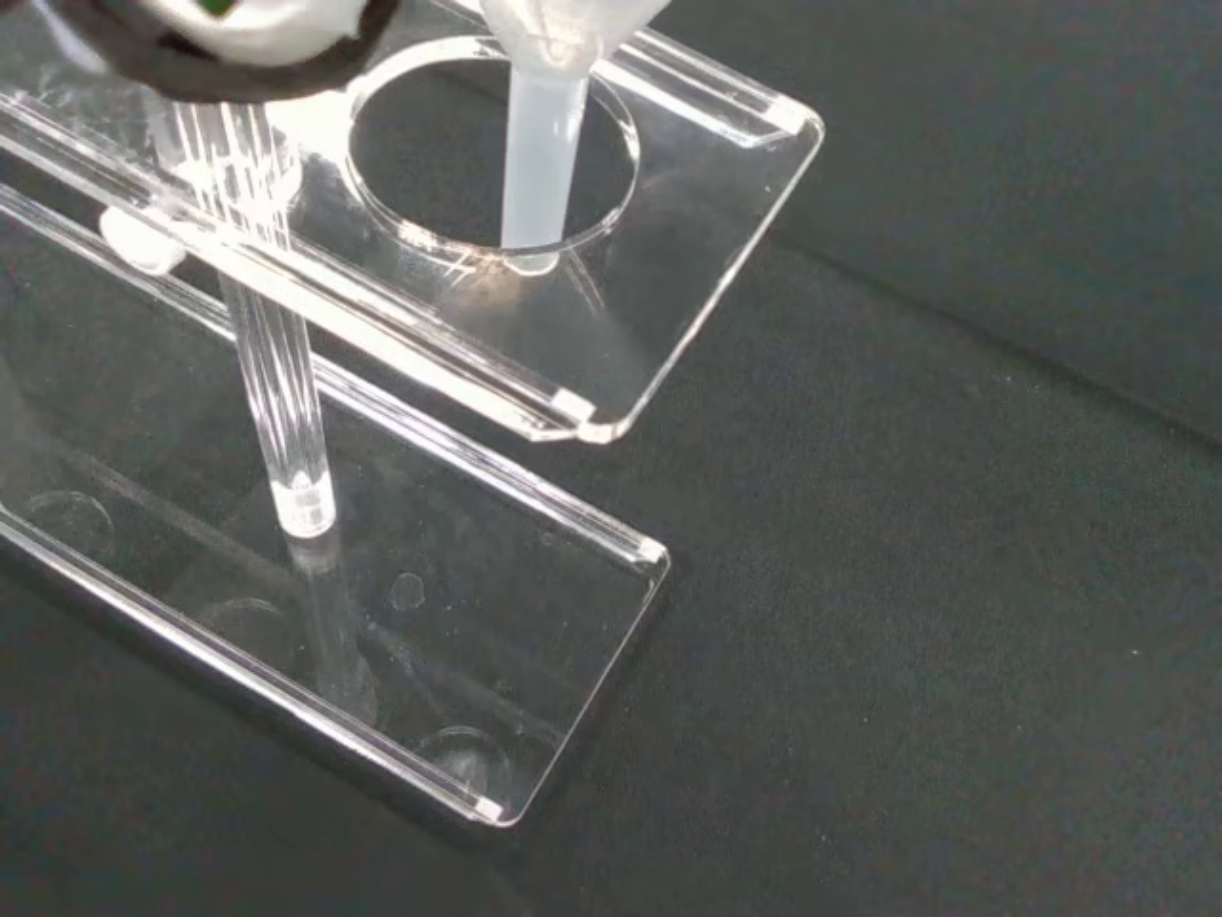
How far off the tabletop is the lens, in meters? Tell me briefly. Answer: It's 0.320 m up.
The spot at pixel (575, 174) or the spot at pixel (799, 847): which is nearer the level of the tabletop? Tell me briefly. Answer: It's the spot at pixel (799, 847).
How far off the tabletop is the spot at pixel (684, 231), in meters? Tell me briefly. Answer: It's 0.185 m up.
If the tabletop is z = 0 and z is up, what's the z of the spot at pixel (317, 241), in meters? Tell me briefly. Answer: It's 0.185 m up.
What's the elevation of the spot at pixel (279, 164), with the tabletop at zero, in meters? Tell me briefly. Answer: Its height is 0.186 m.
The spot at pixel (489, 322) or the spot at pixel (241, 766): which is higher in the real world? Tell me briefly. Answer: It's the spot at pixel (489, 322).
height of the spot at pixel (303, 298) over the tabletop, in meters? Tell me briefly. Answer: It's 0.180 m up.
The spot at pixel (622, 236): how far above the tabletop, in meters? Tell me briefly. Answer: Its height is 0.185 m.
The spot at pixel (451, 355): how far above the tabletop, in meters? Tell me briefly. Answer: It's 0.184 m up.
